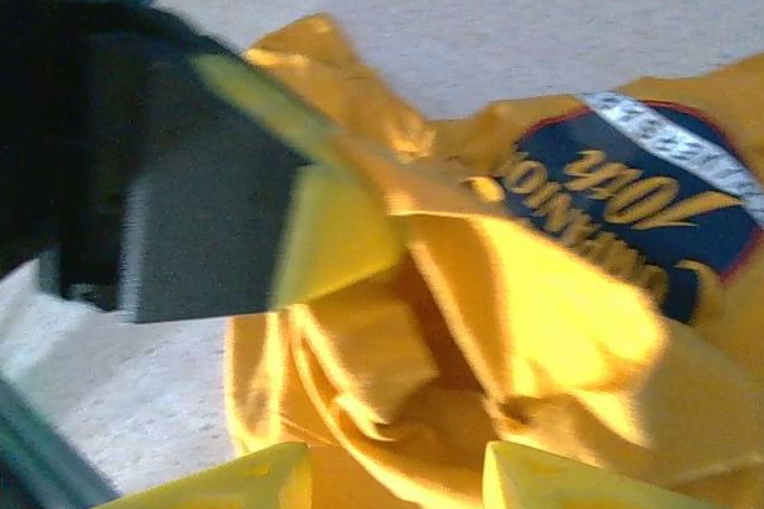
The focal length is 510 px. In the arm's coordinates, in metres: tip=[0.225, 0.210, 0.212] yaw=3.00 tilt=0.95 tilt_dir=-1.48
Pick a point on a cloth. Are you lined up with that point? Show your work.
Cloth: at (590, 304)
Where the gripper would land, going straight down: (515, 502)
Offset right in the image ≈ 0.041 m
Offset up in the image ≈ 0.038 m
Image right, in the arm's axes = (cos(yaw), sin(yaw)) = (cos(3.00), sin(3.00)) = (-0.990, 0.141)
Image up, in the arm's axes = (-sin(yaw), cos(yaw)) = (-0.141, -0.990)
Move = offset right × image right + offset up × image up = 0.041 × (-0.990, 0.141) + 0.038 × (-0.141, -0.990) = (-0.046, -0.032) m
Target = tip + move = (0.225, 0.210) + (-0.046, -0.032) = (0.179, 0.178) m
Length of the move = √((-0.046)² + (-0.032)²) = 0.056 m
Lined up (within 0.02 m)? 0.056 ≥ 0.02, so no
